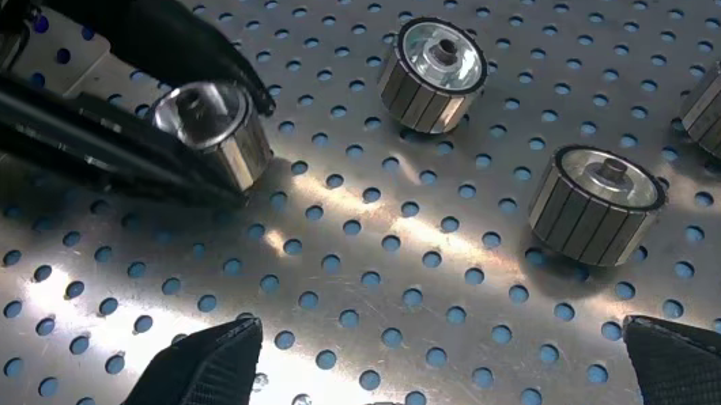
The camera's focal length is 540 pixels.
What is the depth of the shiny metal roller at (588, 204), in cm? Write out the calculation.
Physical size ≈ 3.6 cm
Edge pixels: (541, 183), (647, 230)
Apparent size = √((647 - 541)² + (230 - 183)²) = 116 px
Depth = focal length × physical size / apparent size = 540 × 3.6 / 116 = 16.8 cm
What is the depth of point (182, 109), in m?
0.177
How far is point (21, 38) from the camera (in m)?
0.172
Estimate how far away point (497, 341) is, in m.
0.181
